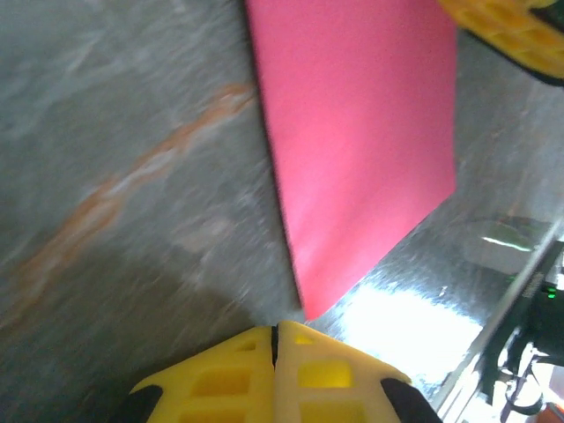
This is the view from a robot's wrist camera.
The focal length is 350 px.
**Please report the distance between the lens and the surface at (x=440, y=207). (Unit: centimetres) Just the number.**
15.1

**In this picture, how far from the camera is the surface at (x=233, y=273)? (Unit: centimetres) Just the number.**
8.0

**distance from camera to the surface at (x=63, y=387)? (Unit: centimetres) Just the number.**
6.0

